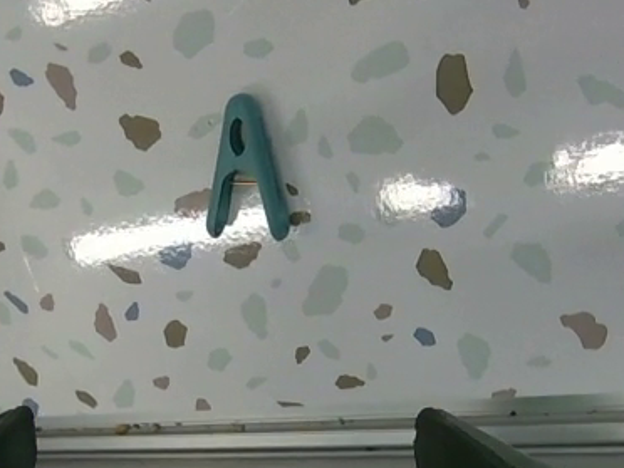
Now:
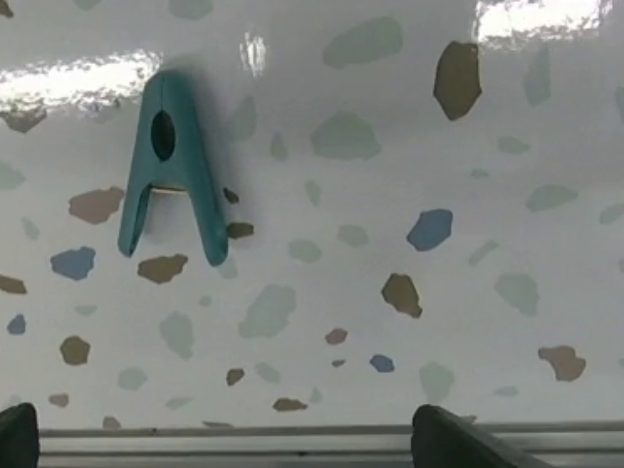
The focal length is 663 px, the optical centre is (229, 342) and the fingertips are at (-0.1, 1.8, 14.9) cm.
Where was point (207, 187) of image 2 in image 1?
[270, 176]
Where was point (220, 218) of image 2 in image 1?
[283, 205]
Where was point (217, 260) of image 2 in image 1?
[279, 236]
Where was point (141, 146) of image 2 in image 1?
[223, 147]
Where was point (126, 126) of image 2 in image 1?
[214, 136]
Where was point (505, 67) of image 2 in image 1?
[488, 70]
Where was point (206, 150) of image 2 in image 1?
[272, 153]
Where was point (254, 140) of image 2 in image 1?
[306, 143]
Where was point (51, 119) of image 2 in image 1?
[163, 139]
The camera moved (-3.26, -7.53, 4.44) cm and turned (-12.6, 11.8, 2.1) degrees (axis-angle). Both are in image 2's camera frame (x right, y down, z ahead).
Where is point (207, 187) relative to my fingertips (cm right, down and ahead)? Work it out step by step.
Match in image 1: (270, 176)
Lens distortion: small
Without the rotation = (270, 176) rotated by (12.6, -11.8, -2.1) degrees = (120, 7)
Disparity in y = 7 - 187 = -180 px
Pixels from centre = 7 - 342 = -335 px
Depth = (focal length · move down - pixels from centre · move ahead) / disparity = (663 · (-7.53) - (-335) · 4.44) / (-180) = (-4992.39 - (-1487.4)) / (-180) = -3504.99 / (-180) = 19.5 cm
Right of the camera = (x - centre x) · depth / focal length = (207 - 229) · 19.5 / 663 = -0.6 cm
Down from the camera = (y - centre y) · depth / focal length = (187 - 342) · 19.5 / 663 = -4.6 cm
From the fingertips = (right, down, depth) - fingertips = (-0.6, -4.6, 19.5) - (-0.1, 1.8, 14.9) = (-0.5, -6.4, 4.6) cm
Is that point where the fingertips would close? no
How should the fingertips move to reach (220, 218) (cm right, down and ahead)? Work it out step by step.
Match in image 1: (283, 205)
Lens distortion: small
Without the rotation = (283, 205) rotated by (12.6, -11.8, -2.1) degrees = (136, 42)
Disparity in y = 42 - 218 = -176 px
Pixels from centre = 42 - 342 = -300 px
Depth = (focal length · move down - pixels from centre · move ahead) / disparity = (663 · (-7.53) - (-300) · 4.44) / (-176) = (-4992.39 - (-1332)) / (-176) = -3660.39 / (-176) = 20.8 cm
Right of the camera = (x - centre x) · depth / focal length = (220 - 229) · 20.8 / 663 = -0.3 cm
Down from the camera = (y - centre y) · depth / focal length = (218 - 342) · 20.8 / 663 = -3.9 cm
From the fingertips = (right, down, depth) - fingertips = (-0.3, -3.9, 20.8) - (-0.1, 1.8, 14.9) = (-0.2, -5.7, 5.9) cm
Is that point where the fingertips would close? no
